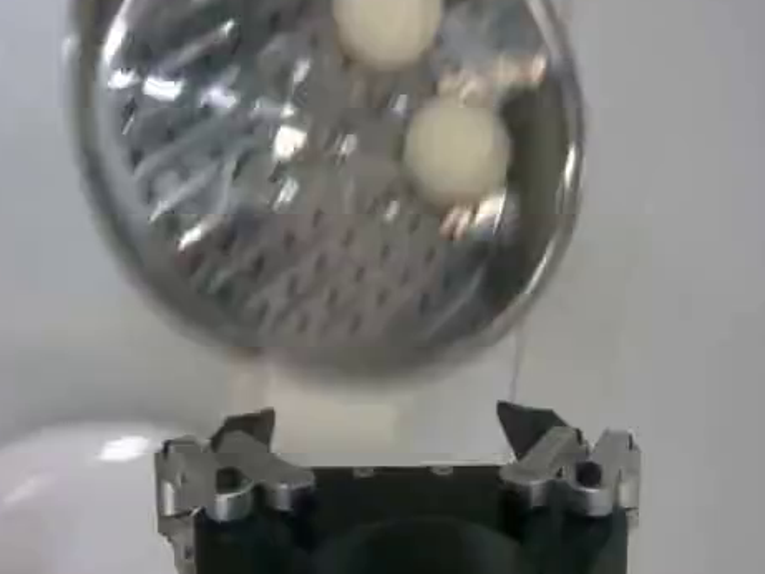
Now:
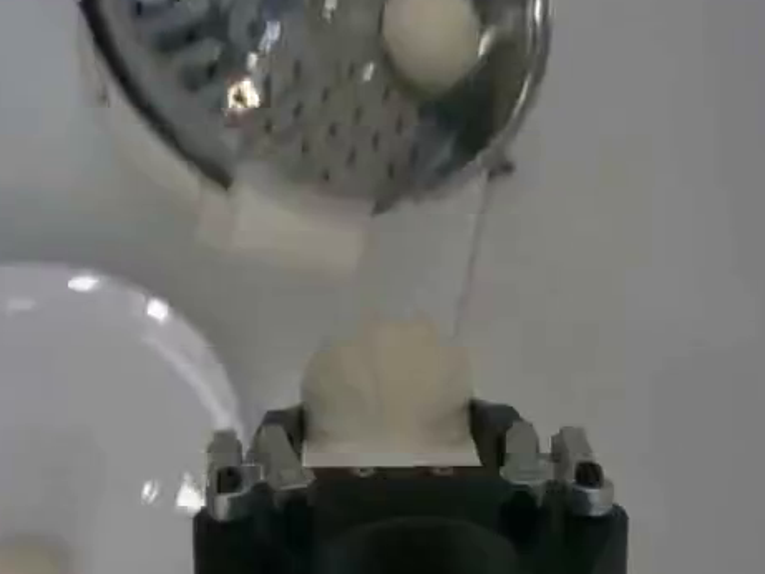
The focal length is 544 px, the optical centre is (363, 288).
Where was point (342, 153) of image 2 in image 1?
[371, 295]
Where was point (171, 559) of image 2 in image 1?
out of view
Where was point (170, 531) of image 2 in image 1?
out of view
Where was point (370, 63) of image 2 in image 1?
[394, 201]
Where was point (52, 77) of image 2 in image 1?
[81, 226]
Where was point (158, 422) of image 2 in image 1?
hidden
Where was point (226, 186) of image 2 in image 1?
[252, 356]
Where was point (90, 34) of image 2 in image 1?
[105, 232]
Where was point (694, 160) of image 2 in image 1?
[755, 212]
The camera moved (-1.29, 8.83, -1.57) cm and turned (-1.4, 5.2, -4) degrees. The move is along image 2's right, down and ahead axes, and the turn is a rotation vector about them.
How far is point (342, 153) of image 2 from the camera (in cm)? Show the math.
In image 1: (371, 295)
Lens distortion: small
With the camera's turn undone = (371, 295) rotated by (1.4, -5.2, 4) degrees = (322, 281)
Shift in y = 281 - 153 = 128 px
Pixels from centre = 281 - 288 = -7 px
Depth = (focal length * move down - pixels from centre * move ahead) / shift = (544 * 8.83 - (-7) * (-1.57)) / 128 = (4803.52 - 10.99) / 128 = 4792.53 / 128 = 37.4 cm
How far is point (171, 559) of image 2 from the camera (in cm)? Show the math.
In image 1: out of view, so can't triangulate
Estimated depth: about 44.4 cm
